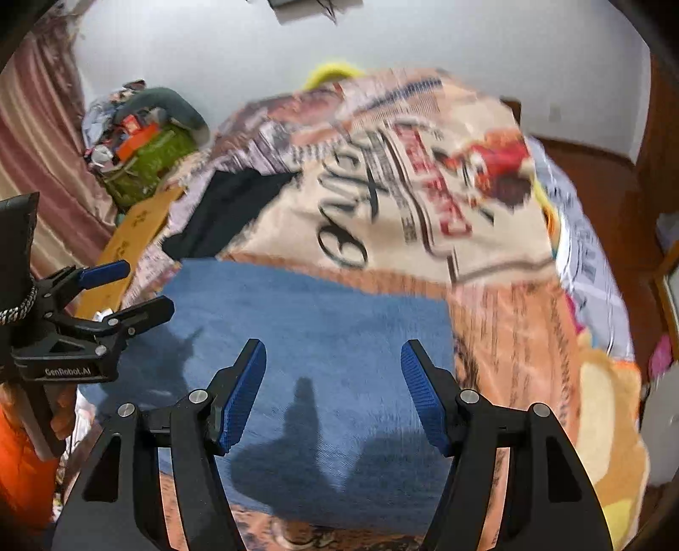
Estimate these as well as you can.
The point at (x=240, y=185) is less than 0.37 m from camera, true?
no
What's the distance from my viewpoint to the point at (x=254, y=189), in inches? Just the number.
19.8
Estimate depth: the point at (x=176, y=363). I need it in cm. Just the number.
18.6
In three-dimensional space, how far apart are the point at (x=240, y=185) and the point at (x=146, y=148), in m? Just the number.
1.149
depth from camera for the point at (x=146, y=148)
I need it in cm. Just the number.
106.2
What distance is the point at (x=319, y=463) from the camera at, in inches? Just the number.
5.3
